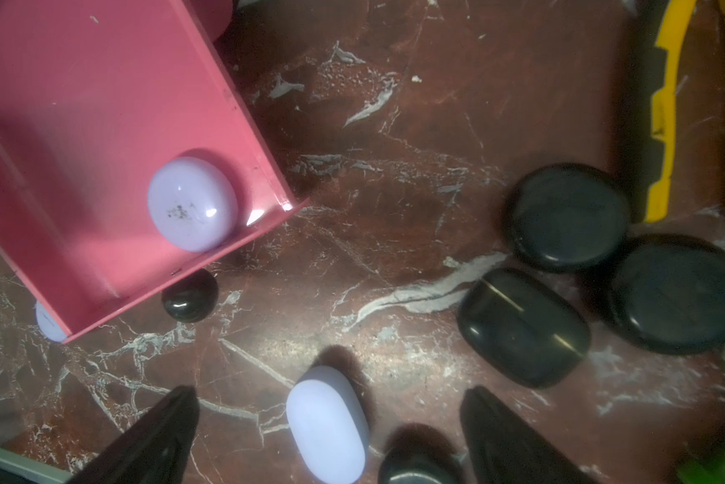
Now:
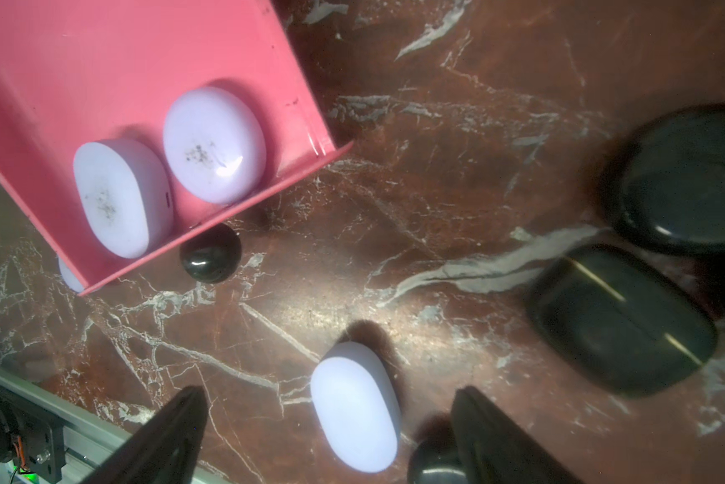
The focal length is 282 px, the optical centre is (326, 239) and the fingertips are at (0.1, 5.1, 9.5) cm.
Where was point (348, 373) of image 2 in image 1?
[320, 394]
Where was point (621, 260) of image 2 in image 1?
[521, 279]
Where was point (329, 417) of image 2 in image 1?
[305, 439]
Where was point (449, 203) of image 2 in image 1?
[394, 240]
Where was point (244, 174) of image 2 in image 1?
[219, 226]
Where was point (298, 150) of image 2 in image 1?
[265, 204]
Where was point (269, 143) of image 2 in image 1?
[240, 199]
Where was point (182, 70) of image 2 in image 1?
[163, 141]
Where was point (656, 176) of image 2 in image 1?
[533, 215]
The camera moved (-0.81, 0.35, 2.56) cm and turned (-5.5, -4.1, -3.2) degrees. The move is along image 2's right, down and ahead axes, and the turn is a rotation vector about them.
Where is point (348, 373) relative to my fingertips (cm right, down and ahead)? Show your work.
Same point in image 1: (320, 394)
Lens distortion: small
With the camera's turn undone = (320, 394) rotated by (5.5, 4.1, 3.2) degrees = (332, 360)
Shift in x = 332 - 348 = -16 px
Pixels from centre = 332 - 326 = 6 px
Depth = (focal length * move right - pixels from centre * move ahead) / shift = (282 * (-0.81) - 6 * 2.56) / (-16) = (-228.42 - 15.36) / (-16) = -243.78 / (-16) = 15.2 cm
Right of the camera: about 1.2 cm
Down from the camera: about 6.7 cm
Offset = (right, down, depth) - fingertips = (1.2, 6.7, 15.2) - (0.1, 5.1, 9.5) = (1.1, 1.6, 5.7) cm
Between the fingers? no
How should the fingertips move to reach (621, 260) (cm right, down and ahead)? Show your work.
Same point in image 1: (521, 279)
Lens distortion: small
With the camera's turn undone = (521, 279) rotated by (5.5, 4.1, 3.2) degrees = (548, 265)
Shift in x = 548 - 621 = -73 px
Pixels from centre = 548 - 326 = 222 px
Depth = (focal length * move right - pixels from centre * move ahead) / shift = (282 * (-0.81) - 222 * 2.56) / (-73) = (-228.42 - 568.32) / (-73) = -796.74 / (-73) = 10.9 cm
Right of the camera = (x - centre x) * depth / focal length = (621 - 326) * 10.9 / 282 = 11.4 cm
Down from the camera = (y - centre y) * depth / focal length = (260 - 239) * 10.9 / 282 = 0.8 cm
Offset = (right, down, depth) - fingertips = (11.4, 0.8, 10.9) - (0.1, 5.1, 9.5) = (11.3, -4.3, 1.4) cm
Between the fingers? no
